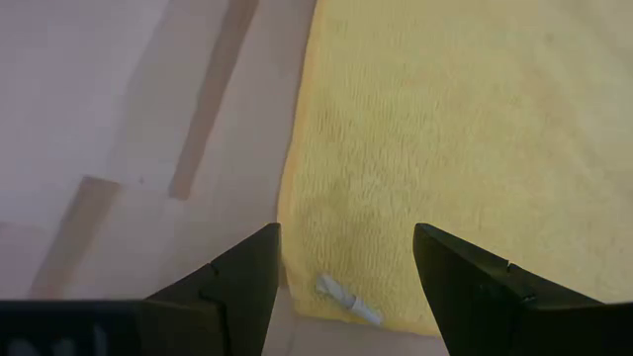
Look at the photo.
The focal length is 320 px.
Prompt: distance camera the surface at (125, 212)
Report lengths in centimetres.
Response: 13.4 centimetres.

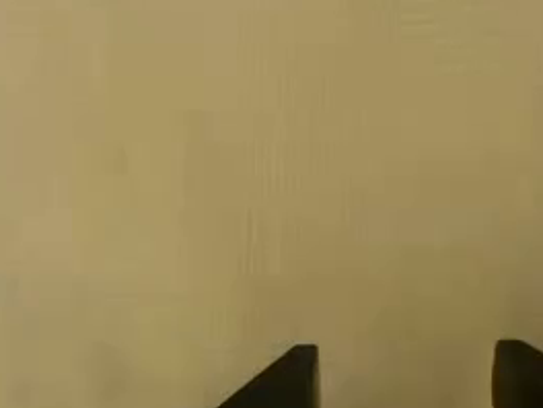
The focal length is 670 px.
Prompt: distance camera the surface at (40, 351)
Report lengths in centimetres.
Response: 16.0 centimetres.

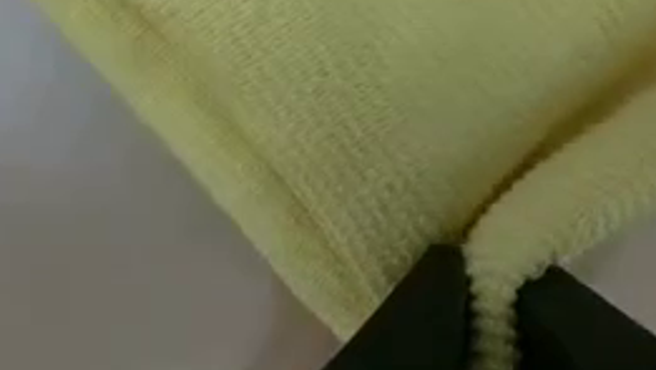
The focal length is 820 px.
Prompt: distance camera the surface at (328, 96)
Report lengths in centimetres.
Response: 11.4 centimetres.

